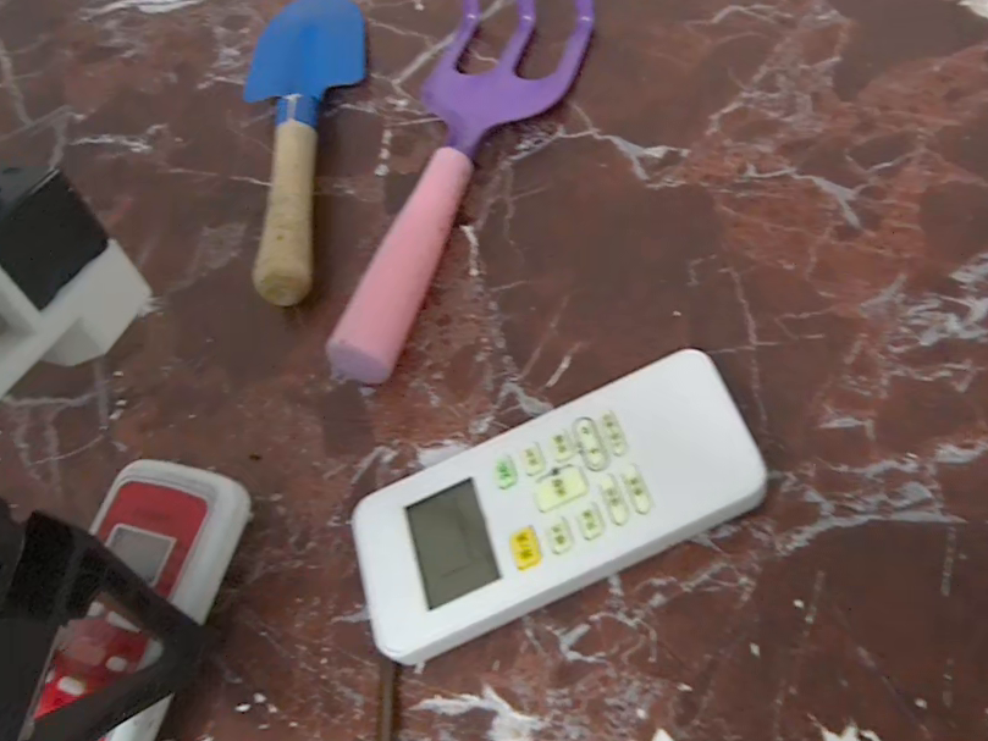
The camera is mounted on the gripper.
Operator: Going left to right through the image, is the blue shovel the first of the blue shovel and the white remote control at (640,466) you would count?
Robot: Yes
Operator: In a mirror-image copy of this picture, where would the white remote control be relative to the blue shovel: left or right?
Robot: Left
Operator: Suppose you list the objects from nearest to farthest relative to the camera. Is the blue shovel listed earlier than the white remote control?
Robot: No
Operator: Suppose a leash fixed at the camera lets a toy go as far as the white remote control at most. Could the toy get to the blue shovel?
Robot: No
